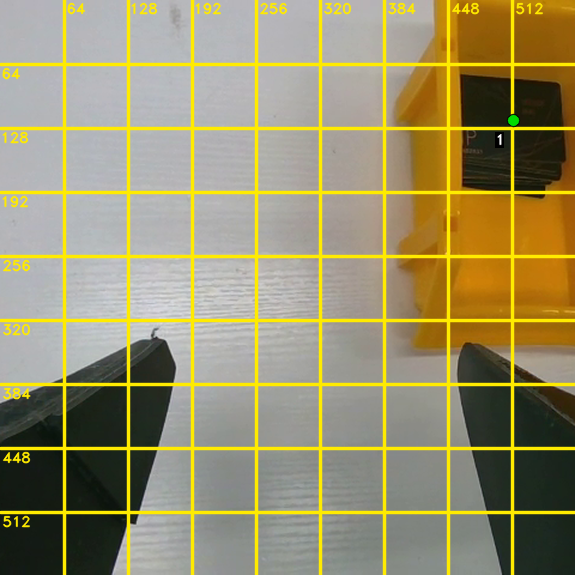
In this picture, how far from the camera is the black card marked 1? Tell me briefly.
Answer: The black card marked 1 lies at roughly 31.9 cm from the camera.
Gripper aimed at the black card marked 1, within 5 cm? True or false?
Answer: false
